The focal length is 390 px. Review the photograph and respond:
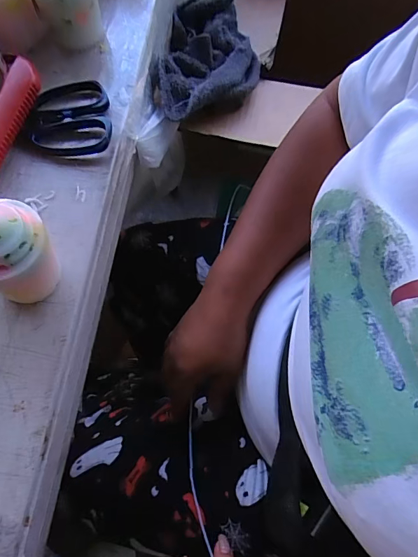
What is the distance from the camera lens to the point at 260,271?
35.4 centimetres

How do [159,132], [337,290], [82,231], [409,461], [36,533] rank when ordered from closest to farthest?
[409,461], [337,290], [36,533], [82,231], [159,132]

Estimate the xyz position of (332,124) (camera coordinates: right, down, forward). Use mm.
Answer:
(105, -128, 341)

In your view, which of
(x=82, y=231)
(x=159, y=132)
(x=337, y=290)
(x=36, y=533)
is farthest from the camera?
(x=159, y=132)

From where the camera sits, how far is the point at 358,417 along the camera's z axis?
0.192 m

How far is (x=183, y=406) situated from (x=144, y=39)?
375 millimetres

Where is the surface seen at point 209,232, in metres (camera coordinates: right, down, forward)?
(0.002, -0.054, 0.489)

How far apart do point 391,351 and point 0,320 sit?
268 mm

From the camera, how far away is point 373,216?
0.685ft

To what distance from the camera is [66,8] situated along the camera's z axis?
0.361 meters

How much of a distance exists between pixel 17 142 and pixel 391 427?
1.166ft

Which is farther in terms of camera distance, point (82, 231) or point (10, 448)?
point (82, 231)

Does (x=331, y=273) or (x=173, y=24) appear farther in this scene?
(x=173, y=24)

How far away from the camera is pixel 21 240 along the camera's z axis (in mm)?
251

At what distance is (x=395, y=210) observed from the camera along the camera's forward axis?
0.201 meters

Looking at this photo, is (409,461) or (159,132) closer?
(409,461)

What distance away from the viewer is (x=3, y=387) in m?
0.279

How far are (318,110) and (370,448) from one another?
281mm

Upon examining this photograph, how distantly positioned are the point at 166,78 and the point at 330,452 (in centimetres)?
39.3

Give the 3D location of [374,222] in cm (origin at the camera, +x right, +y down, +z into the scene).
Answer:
(8.8, -2.8, 20.9)

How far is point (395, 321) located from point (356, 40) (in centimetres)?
66.7

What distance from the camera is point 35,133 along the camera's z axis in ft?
1.170

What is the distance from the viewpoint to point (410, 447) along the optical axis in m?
0.172
